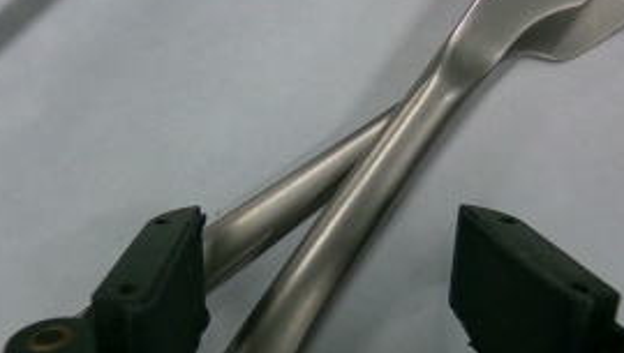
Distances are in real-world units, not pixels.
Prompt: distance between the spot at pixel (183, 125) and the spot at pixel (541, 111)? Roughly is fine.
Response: roughly 8 centimeters

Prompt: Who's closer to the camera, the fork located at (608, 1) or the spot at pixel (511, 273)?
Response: That's the spot at pixel (511, 273).

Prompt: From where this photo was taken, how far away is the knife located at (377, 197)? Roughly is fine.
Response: Maybe 11 centimeters.

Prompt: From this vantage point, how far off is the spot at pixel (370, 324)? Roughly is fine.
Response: Approximately 11 centimeters.

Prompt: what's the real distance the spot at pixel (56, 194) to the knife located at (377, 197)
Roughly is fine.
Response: Roughly 7 centimeters in a straight line.

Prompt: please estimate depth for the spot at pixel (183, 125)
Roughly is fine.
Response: Its depth is about 12 centimeters.

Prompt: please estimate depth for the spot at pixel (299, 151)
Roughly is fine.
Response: It's roughly 12 centimeters from the lens.

